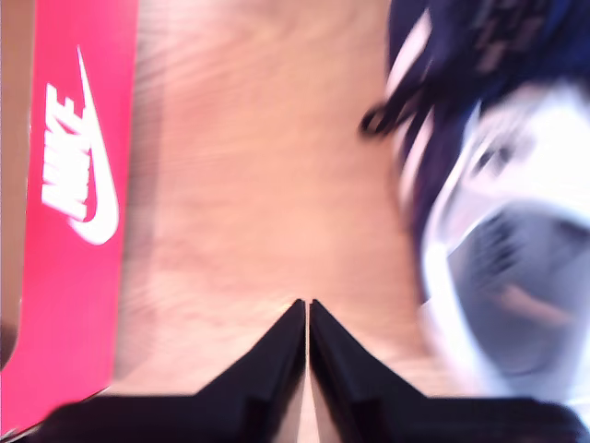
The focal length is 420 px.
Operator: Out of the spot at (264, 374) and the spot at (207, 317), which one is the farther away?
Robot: The spot at (207, 317)
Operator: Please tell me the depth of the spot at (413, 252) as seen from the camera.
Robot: Roughly 25.4 cm
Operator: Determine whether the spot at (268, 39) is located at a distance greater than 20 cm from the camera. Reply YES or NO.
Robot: YES
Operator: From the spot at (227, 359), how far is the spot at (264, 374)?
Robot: Roughly 21.9 cm
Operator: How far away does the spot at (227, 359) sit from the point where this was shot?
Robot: Roughly 29.1 cm
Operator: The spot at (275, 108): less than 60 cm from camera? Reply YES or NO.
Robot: YES
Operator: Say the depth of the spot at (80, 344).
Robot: Roughly 26.0 cm
